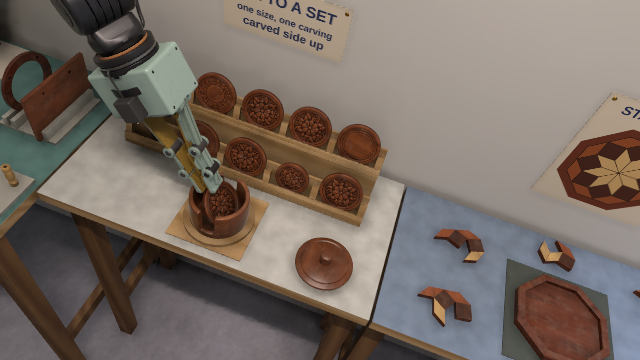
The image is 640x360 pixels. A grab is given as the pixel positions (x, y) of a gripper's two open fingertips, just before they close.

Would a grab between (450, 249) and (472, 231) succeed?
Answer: Yes

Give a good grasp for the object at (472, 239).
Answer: [[455, 255], [481, 235]]

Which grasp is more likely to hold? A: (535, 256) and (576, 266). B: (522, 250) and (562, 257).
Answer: A

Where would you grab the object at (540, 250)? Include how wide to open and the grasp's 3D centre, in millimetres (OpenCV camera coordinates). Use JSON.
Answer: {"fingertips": [[536, 245], [574, 272]], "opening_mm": 89, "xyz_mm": [495, 165, 972]}

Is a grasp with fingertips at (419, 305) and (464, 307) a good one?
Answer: No

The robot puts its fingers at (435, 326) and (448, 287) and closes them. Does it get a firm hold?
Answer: Yes

